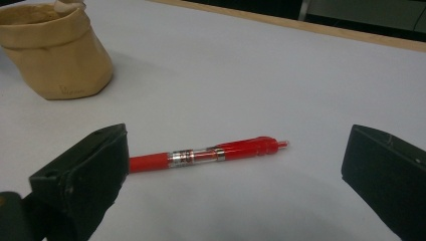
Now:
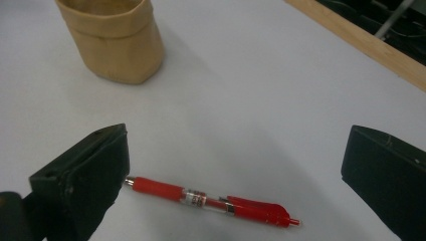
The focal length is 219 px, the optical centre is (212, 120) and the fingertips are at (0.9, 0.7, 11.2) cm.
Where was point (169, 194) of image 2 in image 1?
[156, 164]
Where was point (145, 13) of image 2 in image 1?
[82, 20]
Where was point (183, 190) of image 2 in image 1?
[168, 154]
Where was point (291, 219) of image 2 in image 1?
[279, 142]
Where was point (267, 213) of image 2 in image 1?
[256, 145]
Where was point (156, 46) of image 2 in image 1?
[102, 54]
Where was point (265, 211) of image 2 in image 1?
[254, 145]
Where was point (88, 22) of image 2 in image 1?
[26, 34]
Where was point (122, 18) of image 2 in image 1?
[60, 22]
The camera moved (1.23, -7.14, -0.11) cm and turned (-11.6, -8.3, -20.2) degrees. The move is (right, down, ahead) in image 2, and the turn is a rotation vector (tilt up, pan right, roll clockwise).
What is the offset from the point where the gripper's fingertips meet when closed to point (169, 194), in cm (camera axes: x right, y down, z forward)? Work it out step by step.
Same point in image 1: (156, 164)
Lens distortion: small
Without the rotation = (156, 164) rotated by (11.6, 8.3, 20.2) degrees = (185, 104)
Disparity in y = 104 − 194 = -90 px
Pixels from centre = 104 − 120 = -16 px
Depth = (focal length × move down − pixels from centre × move ahead) ÷ disparity = (219 × (-7.14) − (-16) × (-0.11)) ÷ (-90) = (-1563.66 − 1.76) ÷ (-90) = -1565.42 ÷ (-90) = 17.4 cm
Right of the camera = (x − centre x) × depth ÷ focal length = (169 − 212) × 17.4 ÷ 219 = -3.4 cm
Down from the camera = (y − centre y) × depth ÷ focal length = (194 − 120) × 17.4 ÷ 219 = 5.9 cm
From the fingertips = (right, down, depth) − fingertips = (-3.4, 5.9, 17.4) − (0.9, 0.7, 11.2) = (-4.3, 5.2, 6.2) cm
Would closing now pinch that exact spot? no
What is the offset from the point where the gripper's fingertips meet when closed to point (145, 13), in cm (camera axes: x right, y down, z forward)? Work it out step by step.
Same point in image 1: (82, 20)
Lens distortion: small
Without the rotation = (82, 20) rotated by (11.6, 8.3, 20.2) degrees = (159, -69)
Disparity in y = -69 − 13 = -82 px
Pixels from centre = -69 − 120 = -189 px
Depth = (focal length × move down − pixels from centre × move ahead) ÷ disparity = (219 × (-7.14) − (-189) × (-0.11)) ÷ (-82) = (-1563.66 − 20.79) ÷ (-82) = -1584.45 ÷ (-82) = 19.3 cm
Right of the camera = (x − centre x) × depth ÷ focal length = (145 − 212) × 19.3 ÷ 219 = -5.9 cm
Down from the camera = (y − centre y) × depth ÷ focal length = (13 − 120) × 19.3 ÷ 219 = -9.4 cm
From the fingertips = (right, down, depth) − fingertips = (-5.9, -9.4, 19.3) − (0.9, 0.7, 11.2) = (-6.8, -10.1, 8.1) cm
Would closing now pinch that exact spot? no
